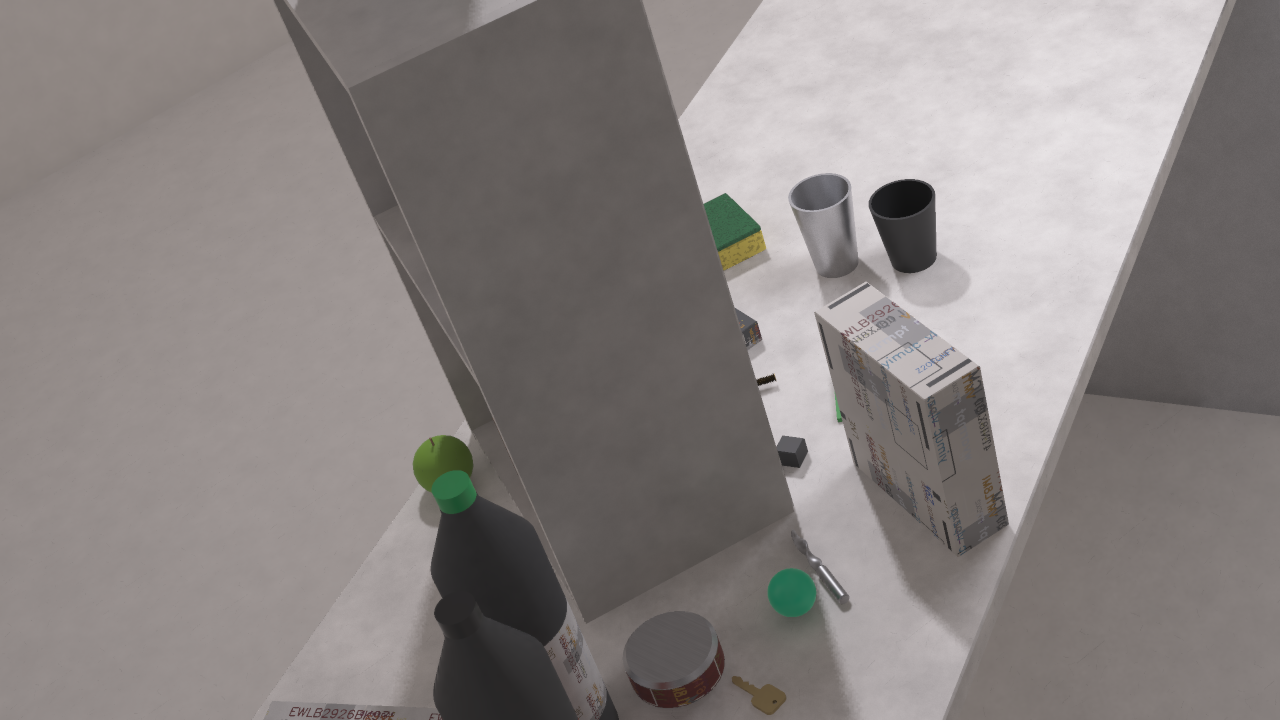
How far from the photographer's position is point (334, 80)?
4.889 ft

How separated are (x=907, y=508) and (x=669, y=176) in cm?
41.4

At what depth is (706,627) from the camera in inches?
56.55

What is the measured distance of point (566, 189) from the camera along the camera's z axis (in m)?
1.275

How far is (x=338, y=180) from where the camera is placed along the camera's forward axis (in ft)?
13.651

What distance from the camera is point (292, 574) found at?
3.110 m

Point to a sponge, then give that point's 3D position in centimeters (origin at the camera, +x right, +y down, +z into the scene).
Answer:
(733, 231), at (10.5, -14.4, 186.2)

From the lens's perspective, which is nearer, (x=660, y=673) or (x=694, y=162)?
(x=660, y=673)

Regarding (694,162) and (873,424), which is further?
(694,162)

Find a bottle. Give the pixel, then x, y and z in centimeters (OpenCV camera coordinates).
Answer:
[513,585], at (-9.6, 17.1, 126.0)

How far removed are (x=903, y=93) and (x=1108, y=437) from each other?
3.345 ft

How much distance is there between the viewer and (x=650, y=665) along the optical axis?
1.421 metres

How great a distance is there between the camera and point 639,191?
1303 millimetres

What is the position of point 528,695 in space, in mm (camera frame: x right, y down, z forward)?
(-78, 235, 1164)

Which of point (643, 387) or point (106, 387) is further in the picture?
point (106, 387)

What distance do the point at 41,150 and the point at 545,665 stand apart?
12.521 feet

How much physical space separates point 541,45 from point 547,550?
0.565m

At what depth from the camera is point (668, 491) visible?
1.481m

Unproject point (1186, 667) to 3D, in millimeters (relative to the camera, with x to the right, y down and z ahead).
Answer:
(803, 452, 2438)
